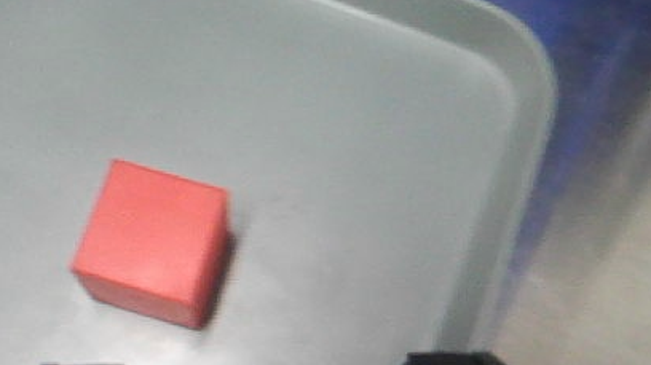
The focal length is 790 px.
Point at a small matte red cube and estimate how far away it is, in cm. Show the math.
Location: (153, 241)
Edge pixels: (134, 309), (172, 176)
Size in the image = √((172 - 134)² + (309 - 176)²) = 138 px
Physical size ≈ 4.1 cm
Depth = focal length × physical size / size in the image = 790 × 4.1 / 138 = 23.5 cm
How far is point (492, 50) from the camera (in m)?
0.277
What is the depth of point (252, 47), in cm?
28.1
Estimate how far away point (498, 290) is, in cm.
23.4
